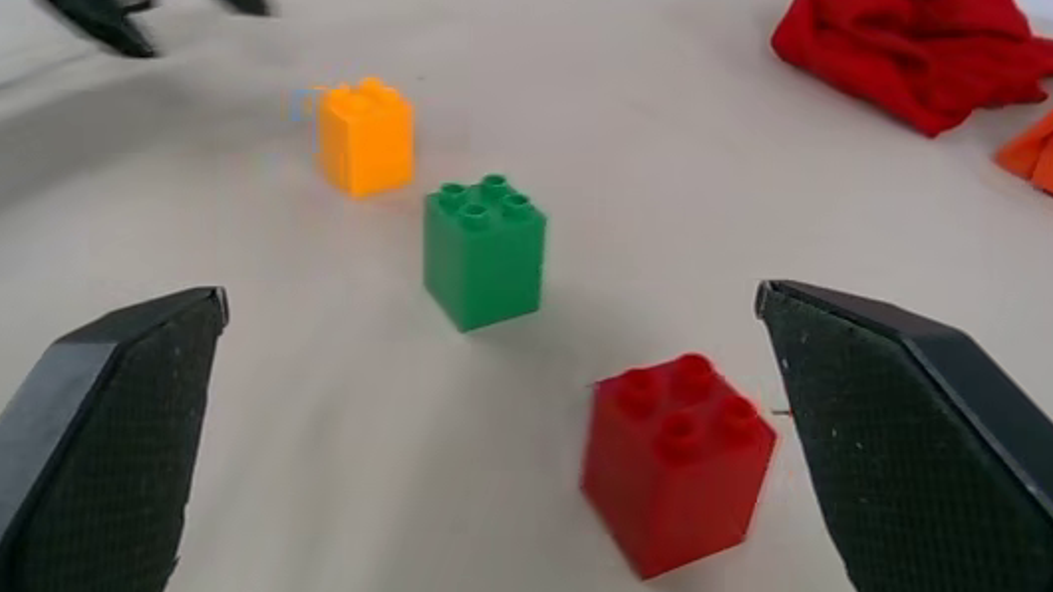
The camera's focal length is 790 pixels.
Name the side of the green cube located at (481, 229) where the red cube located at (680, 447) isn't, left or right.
Left
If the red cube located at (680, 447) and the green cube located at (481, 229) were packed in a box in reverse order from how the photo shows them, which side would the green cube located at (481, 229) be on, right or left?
Right
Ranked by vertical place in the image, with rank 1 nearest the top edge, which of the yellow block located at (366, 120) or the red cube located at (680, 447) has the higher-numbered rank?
The red cube
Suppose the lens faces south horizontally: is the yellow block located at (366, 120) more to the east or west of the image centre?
East
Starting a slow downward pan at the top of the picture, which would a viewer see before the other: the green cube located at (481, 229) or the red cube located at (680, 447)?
The green cube
